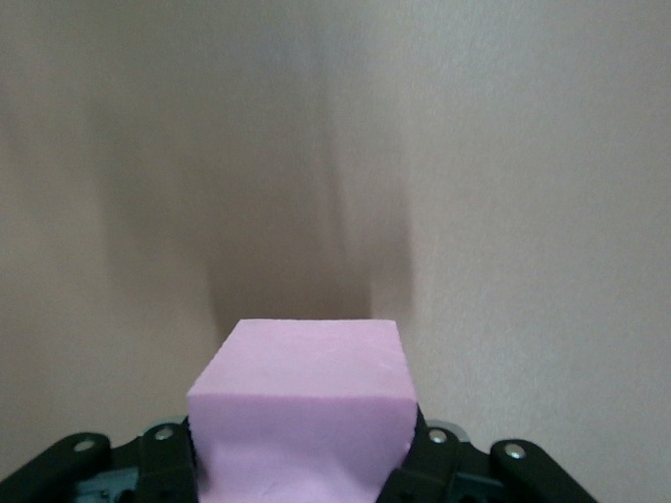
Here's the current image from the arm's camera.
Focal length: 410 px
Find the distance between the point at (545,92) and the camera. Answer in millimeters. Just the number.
177
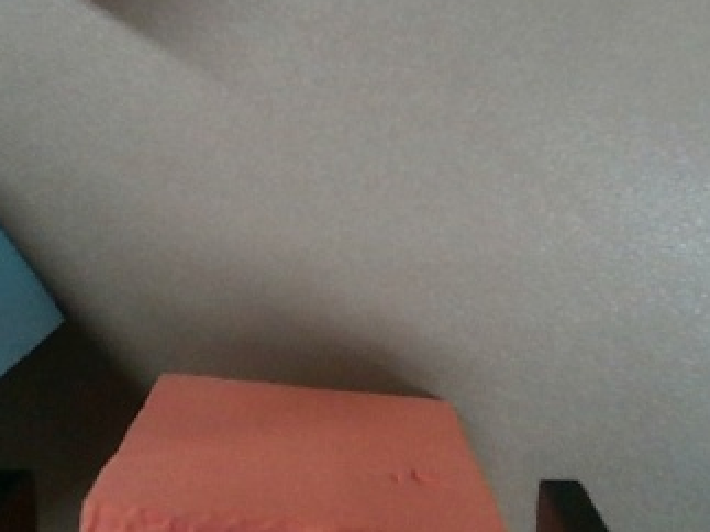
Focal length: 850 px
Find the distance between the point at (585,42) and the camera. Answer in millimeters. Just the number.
170
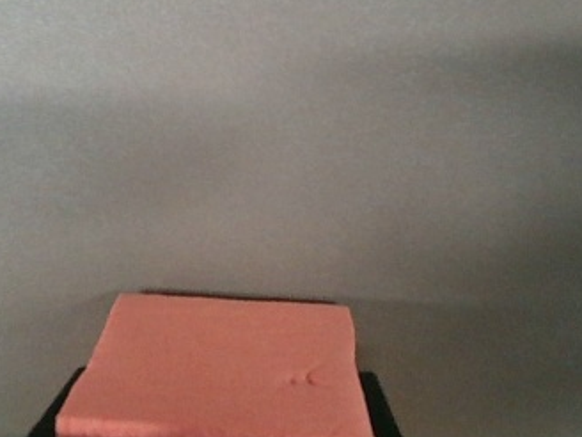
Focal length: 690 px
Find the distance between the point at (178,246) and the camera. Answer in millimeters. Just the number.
182
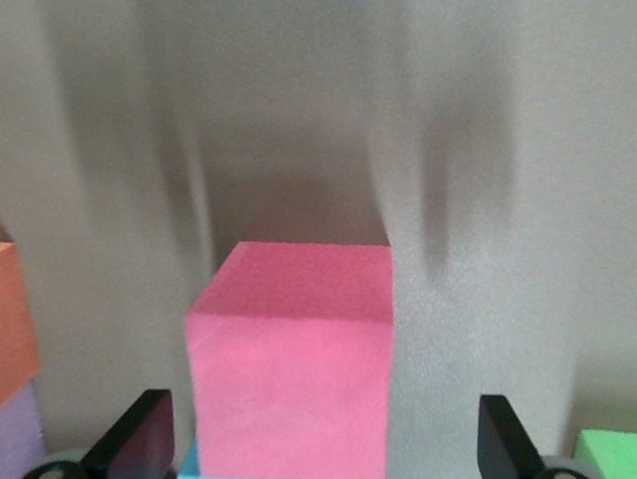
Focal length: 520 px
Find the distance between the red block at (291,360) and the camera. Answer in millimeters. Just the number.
140
